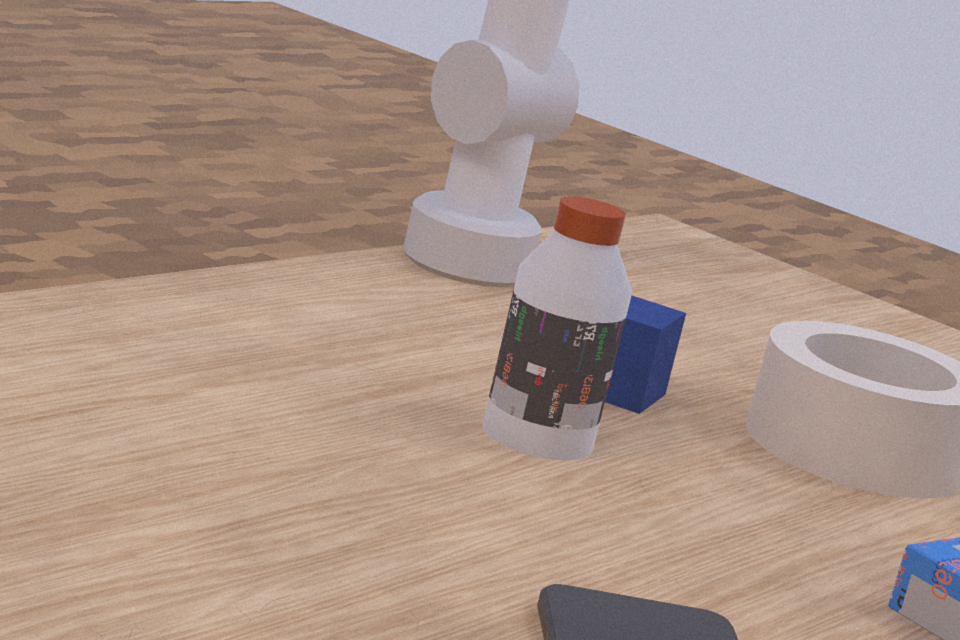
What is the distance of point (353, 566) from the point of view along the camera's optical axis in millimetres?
812

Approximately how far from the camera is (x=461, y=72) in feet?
3.910

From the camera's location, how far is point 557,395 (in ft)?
3.149

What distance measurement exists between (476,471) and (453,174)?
0.317 m

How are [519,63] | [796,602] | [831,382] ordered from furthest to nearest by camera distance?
[519,63], [831,382], [796,602]

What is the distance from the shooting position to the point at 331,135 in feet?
18.096

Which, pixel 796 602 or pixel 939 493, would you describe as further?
pixel 939 493

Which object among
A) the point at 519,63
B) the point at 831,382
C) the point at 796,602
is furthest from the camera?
the point at 519,63

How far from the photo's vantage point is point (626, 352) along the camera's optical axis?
105.3 centimetres

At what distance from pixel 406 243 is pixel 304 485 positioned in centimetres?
37.0

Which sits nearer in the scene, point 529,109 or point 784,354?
point 784,354

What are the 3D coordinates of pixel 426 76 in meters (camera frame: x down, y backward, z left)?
(-0.735, -6.543, 0.162)

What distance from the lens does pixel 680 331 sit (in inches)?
42.64

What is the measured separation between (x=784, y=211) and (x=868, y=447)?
4.869 m

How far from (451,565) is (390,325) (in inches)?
11.40

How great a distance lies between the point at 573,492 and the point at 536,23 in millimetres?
338

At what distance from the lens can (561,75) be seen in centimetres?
120.7

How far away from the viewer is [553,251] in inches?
37.61

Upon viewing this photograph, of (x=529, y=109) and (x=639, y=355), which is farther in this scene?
(x=529, y=109)

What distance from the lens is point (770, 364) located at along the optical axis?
41.40 inches

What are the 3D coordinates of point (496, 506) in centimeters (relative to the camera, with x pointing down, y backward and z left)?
(7.8, -90.1, -0.7)

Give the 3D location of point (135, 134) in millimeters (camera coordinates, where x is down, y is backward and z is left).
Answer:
(-435, -5082, 808)

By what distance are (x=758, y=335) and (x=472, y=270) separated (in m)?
0.171
